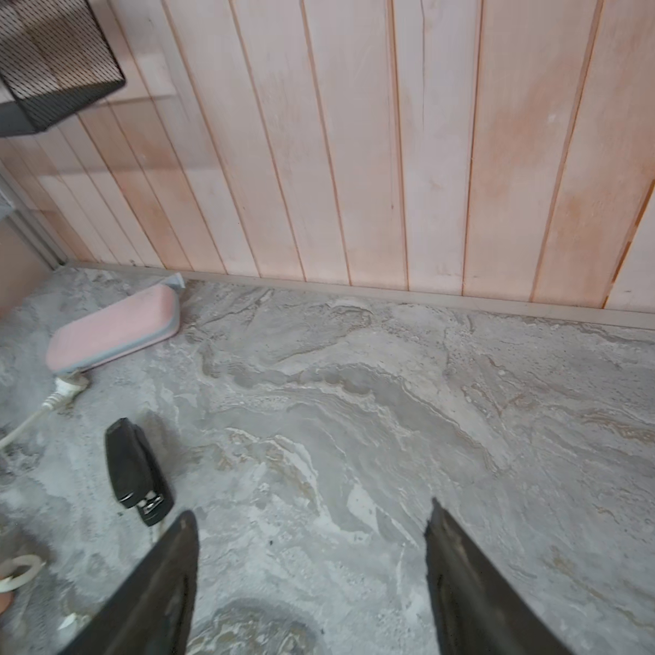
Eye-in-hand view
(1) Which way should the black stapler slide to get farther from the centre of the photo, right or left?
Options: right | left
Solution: left
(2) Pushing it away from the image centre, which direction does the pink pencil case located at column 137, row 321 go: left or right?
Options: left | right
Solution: left
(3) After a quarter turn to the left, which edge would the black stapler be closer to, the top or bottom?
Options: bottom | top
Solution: bottom
